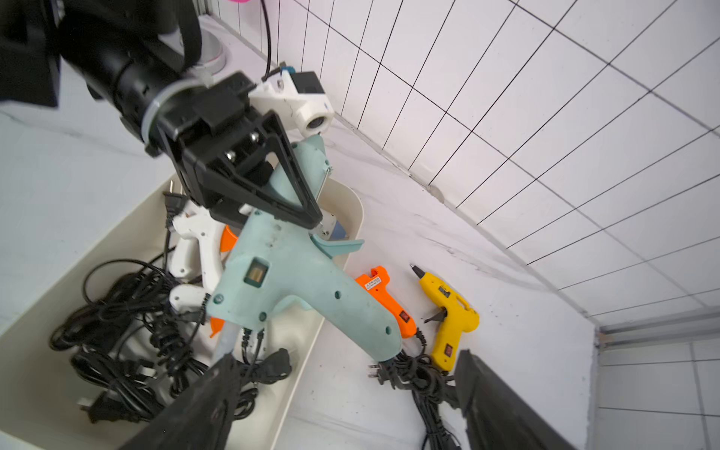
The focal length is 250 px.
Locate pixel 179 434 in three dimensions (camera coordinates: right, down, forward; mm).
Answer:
(-43, 49, 63)

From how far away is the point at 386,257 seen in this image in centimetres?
44.6

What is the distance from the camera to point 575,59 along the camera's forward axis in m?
0.342

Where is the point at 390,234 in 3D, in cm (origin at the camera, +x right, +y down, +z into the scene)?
(7.3, 1.7, 47.3)

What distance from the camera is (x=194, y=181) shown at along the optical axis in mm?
179

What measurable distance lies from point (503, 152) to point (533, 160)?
0.162 ft

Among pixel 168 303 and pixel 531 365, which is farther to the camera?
pixel 531 365

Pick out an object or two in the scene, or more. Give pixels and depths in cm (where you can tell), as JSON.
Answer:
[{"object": "orange gun", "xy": [390, 300]}, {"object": "mint-green hot melt glue gun", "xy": [292, 281], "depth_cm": 18.7}, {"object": "cream storage box", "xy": [352, 206], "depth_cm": 40.9}, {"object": "yellow gun", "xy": [448, 315], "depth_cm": 40.0}]

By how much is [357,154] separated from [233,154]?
40.3 centimetres

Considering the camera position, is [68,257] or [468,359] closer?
[468,359]

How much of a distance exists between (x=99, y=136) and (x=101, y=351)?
1.081 ft

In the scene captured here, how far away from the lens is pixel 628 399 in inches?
17.59

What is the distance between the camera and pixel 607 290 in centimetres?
44.9

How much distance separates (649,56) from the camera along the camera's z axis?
11.88 inches

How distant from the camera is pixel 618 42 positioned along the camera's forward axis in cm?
31.2

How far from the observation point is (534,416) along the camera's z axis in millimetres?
66

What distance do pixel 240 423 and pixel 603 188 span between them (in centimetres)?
58.8

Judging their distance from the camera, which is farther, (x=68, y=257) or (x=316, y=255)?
(x=68, y=257)
